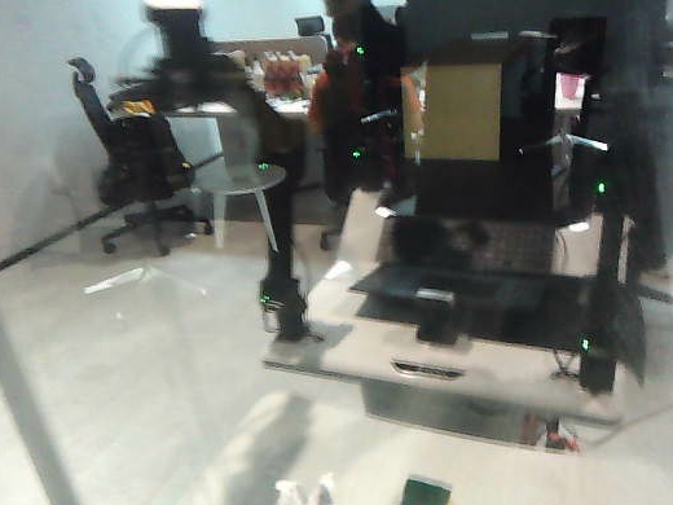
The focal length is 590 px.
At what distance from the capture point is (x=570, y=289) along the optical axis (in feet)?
4.260

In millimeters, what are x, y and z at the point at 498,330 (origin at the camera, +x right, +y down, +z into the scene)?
(340, 164, 1216)

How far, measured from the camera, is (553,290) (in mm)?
1295

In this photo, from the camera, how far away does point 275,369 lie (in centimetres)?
124.9

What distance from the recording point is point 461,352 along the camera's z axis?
1174mm

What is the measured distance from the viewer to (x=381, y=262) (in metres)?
1.537

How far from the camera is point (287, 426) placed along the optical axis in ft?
3.544

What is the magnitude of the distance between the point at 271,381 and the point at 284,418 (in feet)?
0.417

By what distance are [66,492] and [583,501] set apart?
723mm

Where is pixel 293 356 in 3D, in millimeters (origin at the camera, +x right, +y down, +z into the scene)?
(-90, 218, 1235)

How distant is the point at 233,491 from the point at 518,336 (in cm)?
62.6

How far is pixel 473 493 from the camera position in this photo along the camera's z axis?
2.934ft

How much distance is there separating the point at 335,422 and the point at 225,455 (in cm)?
20.0

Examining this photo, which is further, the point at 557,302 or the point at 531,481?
the point at 557,302

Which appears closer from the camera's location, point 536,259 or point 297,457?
point 297,457

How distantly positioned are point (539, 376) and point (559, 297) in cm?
25.1

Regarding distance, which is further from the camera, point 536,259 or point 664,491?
point 536,259

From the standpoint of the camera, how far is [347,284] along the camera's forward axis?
1490 millimetres

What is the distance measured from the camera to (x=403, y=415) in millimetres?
1075

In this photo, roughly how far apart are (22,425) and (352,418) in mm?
547

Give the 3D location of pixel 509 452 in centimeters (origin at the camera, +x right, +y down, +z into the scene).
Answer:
(28.6, 33.2, 96.3)
